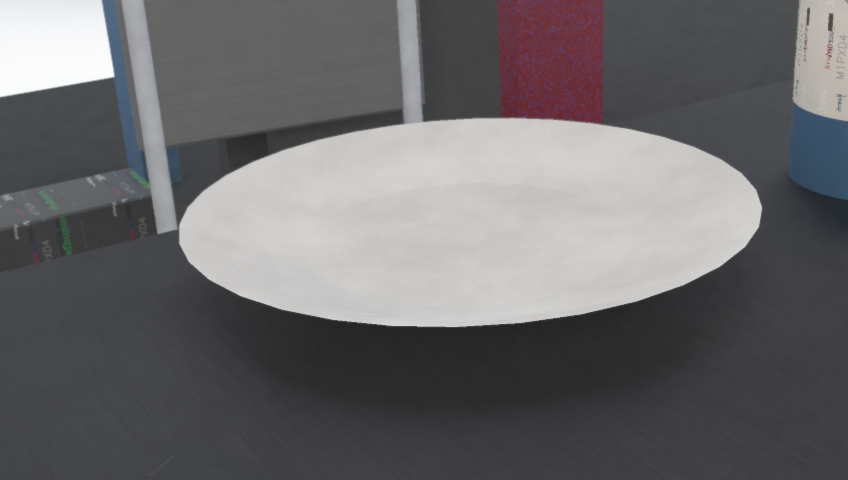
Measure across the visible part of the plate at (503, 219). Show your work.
Real size ≈ 25.6 cm
Edges: (179, 239), (760, 205)
Size in the image = √((760 - 179)² + (239 - 205)²) = 582 px
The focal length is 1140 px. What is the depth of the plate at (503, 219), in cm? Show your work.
Depth = focal length × real size / size in the image = 1140 × 25.6 / 582 = 50.1 cm
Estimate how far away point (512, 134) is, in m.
0.633
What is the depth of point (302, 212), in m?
0.567
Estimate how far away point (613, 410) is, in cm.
39.1
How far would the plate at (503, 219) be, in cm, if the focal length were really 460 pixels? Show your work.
Depth = focal length × real size / size in the image = 460 × 25.6 / 582 = 20.2 cm
